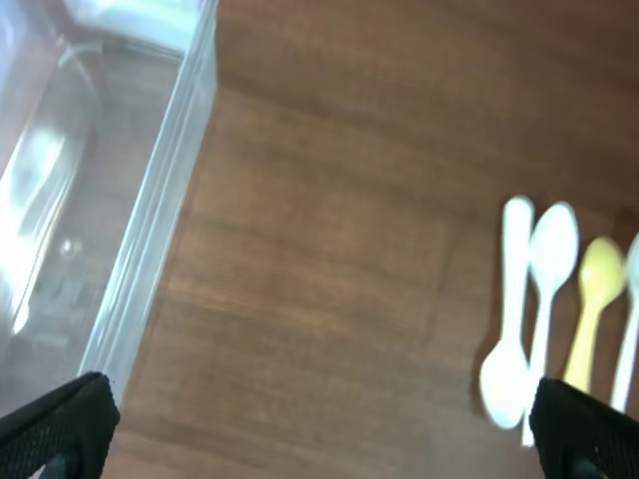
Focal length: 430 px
Which way should the gripper move sideways to back away from the yellow handle, left or right, from the camera's view?
Left
After the wrist spins the camera 180 degrees about its viewing axis, where does the yellow handle appear, left or right?
Left
